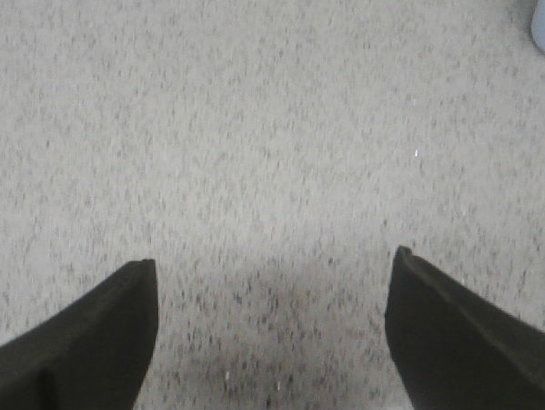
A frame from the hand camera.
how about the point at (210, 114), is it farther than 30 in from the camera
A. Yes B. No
B
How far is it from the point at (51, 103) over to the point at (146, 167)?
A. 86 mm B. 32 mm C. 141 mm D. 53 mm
A
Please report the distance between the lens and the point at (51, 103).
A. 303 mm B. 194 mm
A
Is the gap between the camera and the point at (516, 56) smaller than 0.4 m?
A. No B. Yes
B
